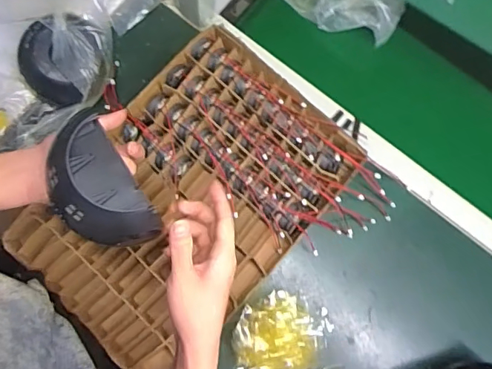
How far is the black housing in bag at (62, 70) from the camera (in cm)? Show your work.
Edges: (16, 57), (111, 57)
True span ≈ 13.6 cm
Apparent span = 111 - 16 = 95 px
Focal length ≈ 460 px
Depth = focal length · true span / apparent span = 460 · 13.6 / 95 = 65.9 cm
